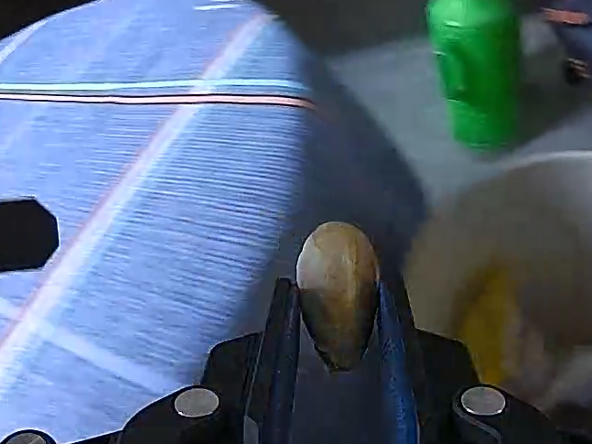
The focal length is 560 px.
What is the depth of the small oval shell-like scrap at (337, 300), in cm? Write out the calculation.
Real span: about 3.4 cm
Opposite edges: (337, 222), (337, 371)
Apparent span = 371 - 222 = 149 px
Depth = focal length * real span / apparent span = 560 * 3.4 / 149 = 12.8 cm
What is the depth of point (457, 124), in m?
1.001
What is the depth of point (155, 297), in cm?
22.1
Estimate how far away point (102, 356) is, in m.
0.204
